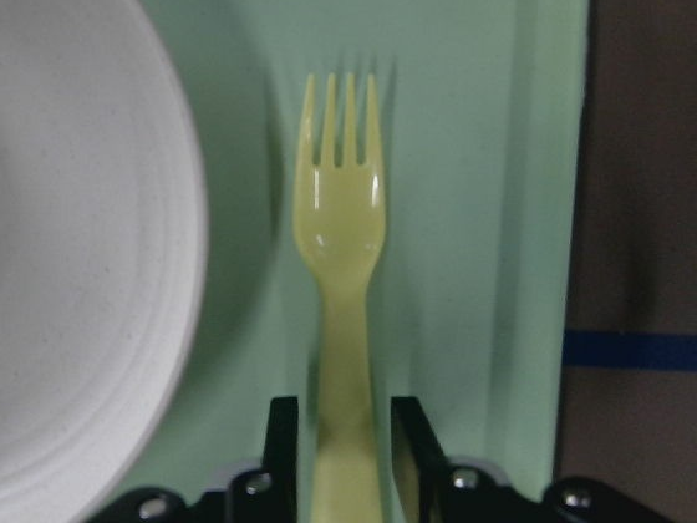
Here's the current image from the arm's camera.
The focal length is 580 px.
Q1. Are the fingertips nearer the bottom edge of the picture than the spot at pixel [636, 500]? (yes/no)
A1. no

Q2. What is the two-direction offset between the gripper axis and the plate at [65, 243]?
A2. 0.082 metres to the left and 0.051 metres up

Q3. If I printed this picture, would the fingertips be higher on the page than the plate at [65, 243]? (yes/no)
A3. no

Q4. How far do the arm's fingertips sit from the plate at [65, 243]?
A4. 0.098 metres

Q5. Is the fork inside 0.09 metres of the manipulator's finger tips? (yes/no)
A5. yes

